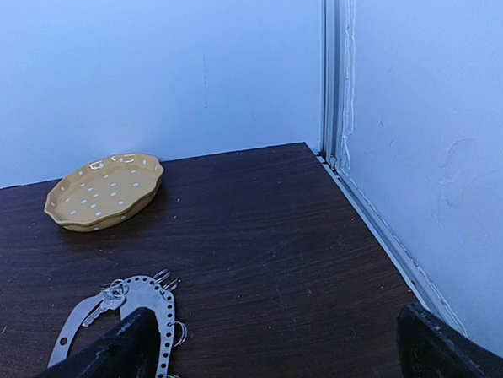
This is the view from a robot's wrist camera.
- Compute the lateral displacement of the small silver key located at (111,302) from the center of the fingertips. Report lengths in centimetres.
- 15.6 cm to the left
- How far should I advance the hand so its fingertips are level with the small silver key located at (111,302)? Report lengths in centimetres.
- around 9.5 cm
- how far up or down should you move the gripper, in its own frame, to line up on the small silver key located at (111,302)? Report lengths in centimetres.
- 11.5 cm down
